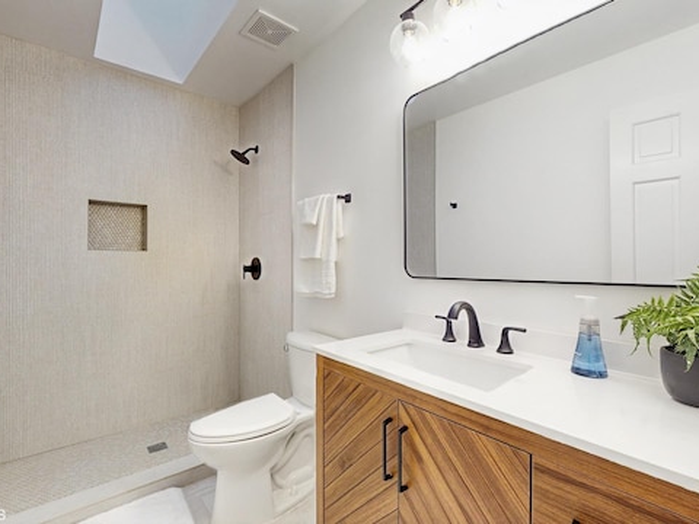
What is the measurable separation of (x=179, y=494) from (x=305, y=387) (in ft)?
2.56

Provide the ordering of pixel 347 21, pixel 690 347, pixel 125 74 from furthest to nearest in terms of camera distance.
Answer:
pixel 125 74, pixel 347 21, pixel 690 347

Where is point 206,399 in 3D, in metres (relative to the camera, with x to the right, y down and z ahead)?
(-1.01, 0.97, 2.44)

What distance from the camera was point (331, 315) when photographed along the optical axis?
1796 millimetres

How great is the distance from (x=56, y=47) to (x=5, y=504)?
7.53 ft

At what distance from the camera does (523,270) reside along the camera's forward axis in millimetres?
1066

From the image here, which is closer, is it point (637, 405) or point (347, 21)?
point (637, 405)

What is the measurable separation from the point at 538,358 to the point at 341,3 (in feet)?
5.62

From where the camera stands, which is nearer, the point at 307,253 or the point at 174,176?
the point at 307,253

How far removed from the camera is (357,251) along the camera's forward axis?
1.66 meters

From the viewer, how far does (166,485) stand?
1.70m

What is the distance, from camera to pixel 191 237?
2411 mm

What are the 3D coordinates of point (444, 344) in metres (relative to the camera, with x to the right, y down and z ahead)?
(0.33, 0.28, 1.17)

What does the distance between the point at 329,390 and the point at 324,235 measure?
0.83 metres

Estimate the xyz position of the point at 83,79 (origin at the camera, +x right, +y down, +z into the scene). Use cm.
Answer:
(-155, -107, 204)

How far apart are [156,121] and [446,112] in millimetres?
1921

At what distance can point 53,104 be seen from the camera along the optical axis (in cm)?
196

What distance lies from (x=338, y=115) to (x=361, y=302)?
95 centimetres

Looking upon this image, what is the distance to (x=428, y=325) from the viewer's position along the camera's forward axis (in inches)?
51.9

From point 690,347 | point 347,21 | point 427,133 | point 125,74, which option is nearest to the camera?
point 690,347

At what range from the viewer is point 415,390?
2.61 ft

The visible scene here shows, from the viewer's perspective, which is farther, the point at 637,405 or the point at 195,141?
the point at 195,141

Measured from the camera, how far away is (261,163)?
2.36 m
